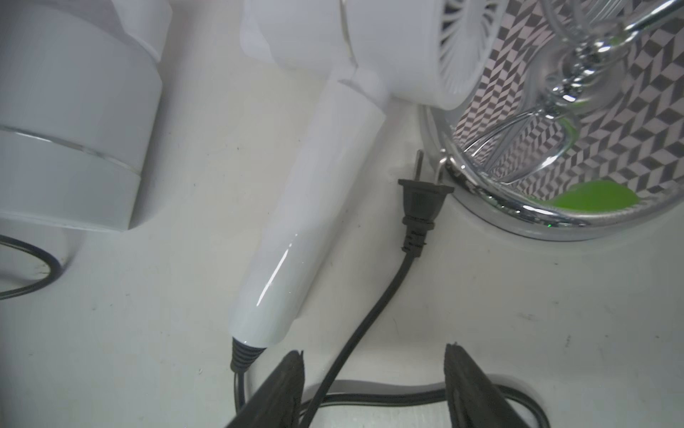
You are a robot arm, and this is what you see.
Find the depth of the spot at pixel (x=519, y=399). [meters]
roughly 0.115 meters
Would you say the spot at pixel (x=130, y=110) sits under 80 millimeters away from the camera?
no
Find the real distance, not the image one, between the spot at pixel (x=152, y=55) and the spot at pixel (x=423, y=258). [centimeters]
roughly 21.3 centimeters
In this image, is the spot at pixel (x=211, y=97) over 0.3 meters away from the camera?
no
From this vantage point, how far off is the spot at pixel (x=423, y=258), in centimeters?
roughly 13.6 centimeters
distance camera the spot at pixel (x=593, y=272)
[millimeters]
roughly 121 millimeters
